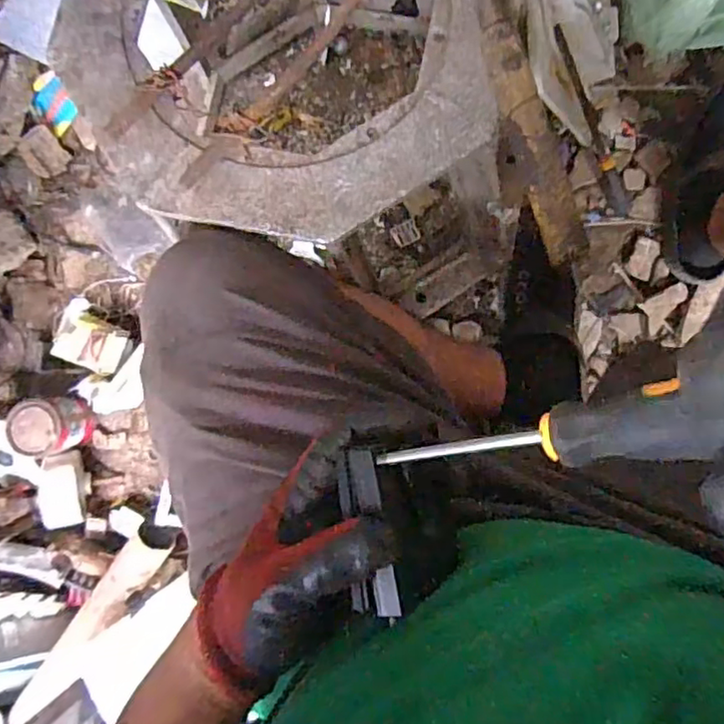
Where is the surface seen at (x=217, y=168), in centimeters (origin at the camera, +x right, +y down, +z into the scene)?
(-11.8, -16.4, 50.8)

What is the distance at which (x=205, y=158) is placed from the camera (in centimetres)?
50.8

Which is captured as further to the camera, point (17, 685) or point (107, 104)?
point (17, 685)

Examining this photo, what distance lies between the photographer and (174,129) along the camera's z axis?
519mm

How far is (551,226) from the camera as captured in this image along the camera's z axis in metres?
0.444

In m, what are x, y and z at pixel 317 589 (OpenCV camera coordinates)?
(-0.019, 0.103, 0.300)

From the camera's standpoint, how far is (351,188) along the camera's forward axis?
1.630 feet

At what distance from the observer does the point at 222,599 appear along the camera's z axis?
1.105 feet

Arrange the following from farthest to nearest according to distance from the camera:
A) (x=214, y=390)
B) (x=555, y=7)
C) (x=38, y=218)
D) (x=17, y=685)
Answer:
1. (x=38, y=218)
2. (x=17, y=685)
3. (x=555, y=7)
4. (x=214, y=390)

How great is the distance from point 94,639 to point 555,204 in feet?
2.199

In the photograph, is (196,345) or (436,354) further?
(436,354)

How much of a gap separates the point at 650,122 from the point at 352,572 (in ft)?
2.606

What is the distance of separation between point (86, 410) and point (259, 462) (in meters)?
0.509

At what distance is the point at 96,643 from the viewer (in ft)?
2.415

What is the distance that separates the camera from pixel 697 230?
0.754 m

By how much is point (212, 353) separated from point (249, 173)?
0.519ft

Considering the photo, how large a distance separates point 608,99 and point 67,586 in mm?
963

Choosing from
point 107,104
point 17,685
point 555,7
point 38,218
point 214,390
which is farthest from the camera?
point 38,218

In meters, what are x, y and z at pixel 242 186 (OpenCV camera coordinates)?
(-0.097, -0.149, 0.507)

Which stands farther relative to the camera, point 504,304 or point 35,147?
point 35,147

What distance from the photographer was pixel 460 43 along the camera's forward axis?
1.615 ft

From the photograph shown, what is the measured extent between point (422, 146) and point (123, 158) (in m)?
0.256

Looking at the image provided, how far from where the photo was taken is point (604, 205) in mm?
820
